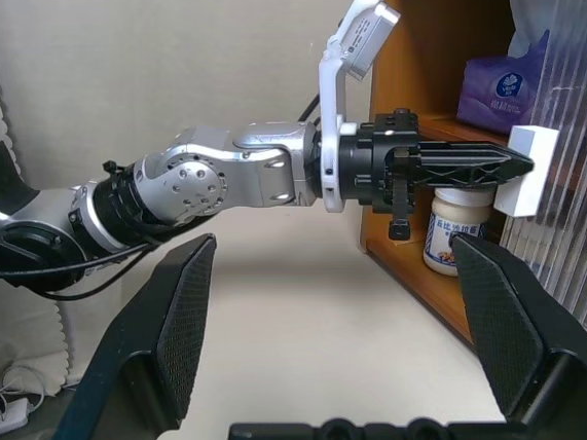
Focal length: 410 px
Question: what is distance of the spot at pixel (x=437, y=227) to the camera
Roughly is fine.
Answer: 369 millimetres.

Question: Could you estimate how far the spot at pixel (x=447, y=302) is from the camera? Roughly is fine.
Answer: 344 millimetres.

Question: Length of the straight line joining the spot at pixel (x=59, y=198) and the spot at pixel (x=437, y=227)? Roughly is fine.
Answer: 320 millimetres.

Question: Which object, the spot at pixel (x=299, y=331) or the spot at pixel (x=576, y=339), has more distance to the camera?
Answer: The spot at pixel (x=299, y=331).

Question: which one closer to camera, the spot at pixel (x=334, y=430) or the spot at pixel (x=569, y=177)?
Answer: The spot at pixel (x=334, y=430).

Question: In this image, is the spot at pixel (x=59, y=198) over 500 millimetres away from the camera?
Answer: Nope.

